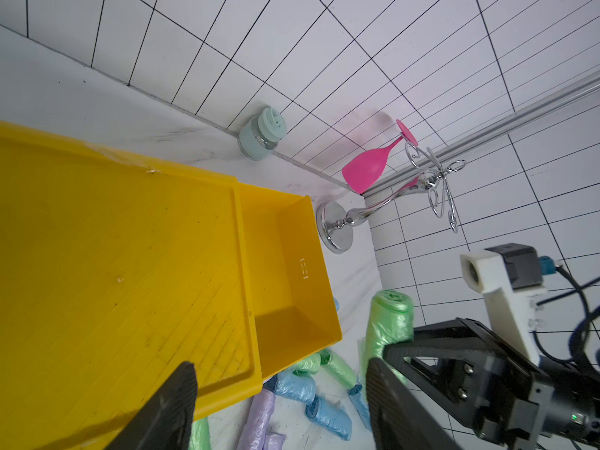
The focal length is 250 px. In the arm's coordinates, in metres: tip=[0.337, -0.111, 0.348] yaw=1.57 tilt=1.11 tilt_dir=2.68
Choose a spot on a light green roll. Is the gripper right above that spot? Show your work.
Light green roll: at (199, 430)
Spot straight below the gripper: (164, 365)
Offset right in the picture ~ 0.128 m
Offset up in the picture ~ -0.075 m
Picture right, in the arm's axes = (cos(yaw), sin(yaw)) = (cos(1.57), sin(1.57)) = (0.001, 1.000)
Picture up, in the arm's axes = (-sin(yaw), cos(yaw)) = (-1.000, 0.001)
Move = offset right * picture right + offset up * picture up = 0.128 * (0.001, 1.000) + (-0.075) * (-1.000, 0.001) = (0.075, 0.128) m
New position = tip + move = (0.337, -0.111) + (0.075, 0.128) = (0.412, 0.017) m
Length of the move = sqrt(0.075**2 + 0.128**2) = 0.148 m
Lined up (within 0.02 m)? 0.148 >= 0.02, so no
